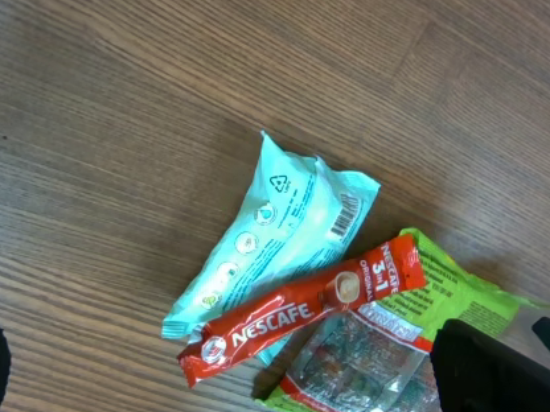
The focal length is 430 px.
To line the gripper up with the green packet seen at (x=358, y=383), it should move 9 cm right and 17 cm down.
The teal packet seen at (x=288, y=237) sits 14 cm from the gripper's fingertips.
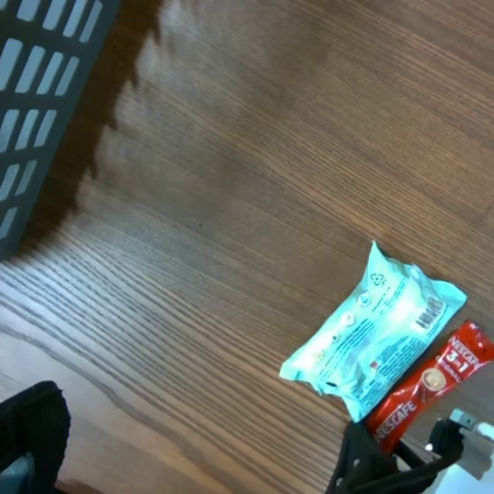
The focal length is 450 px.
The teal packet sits 24 cm from the gripper's fingertips.
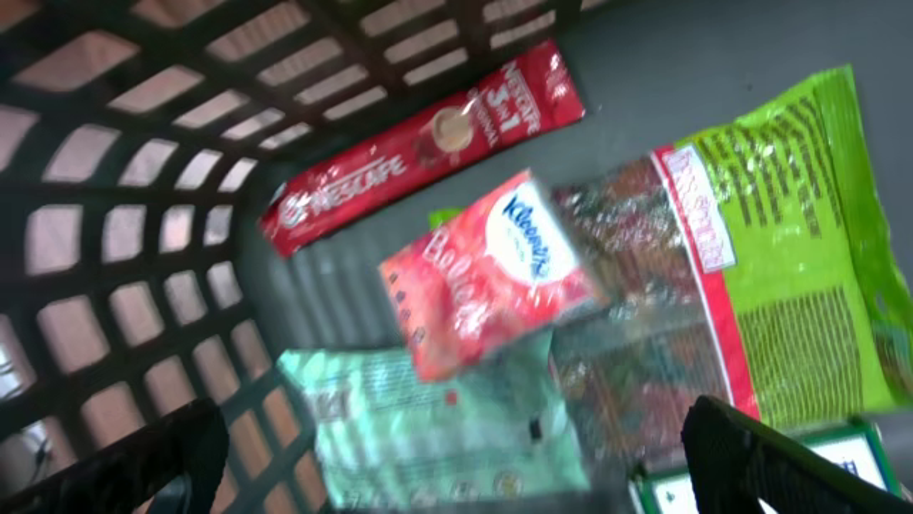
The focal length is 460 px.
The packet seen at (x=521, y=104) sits 14 cm from the gripper's fingertips.
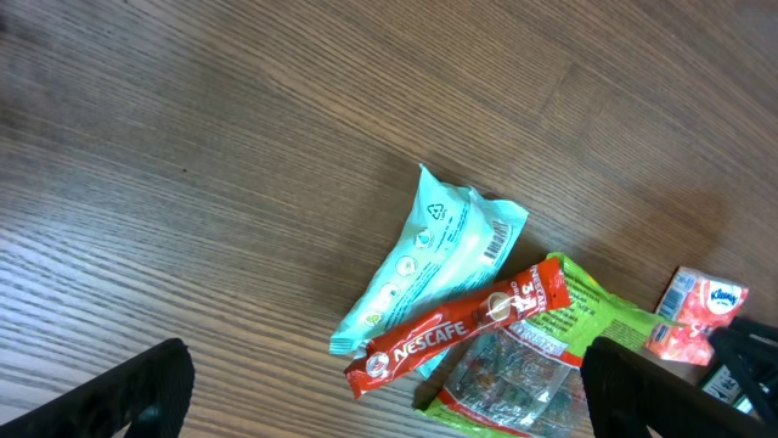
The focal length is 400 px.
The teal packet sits 14 cm from the gripper's fingertips.
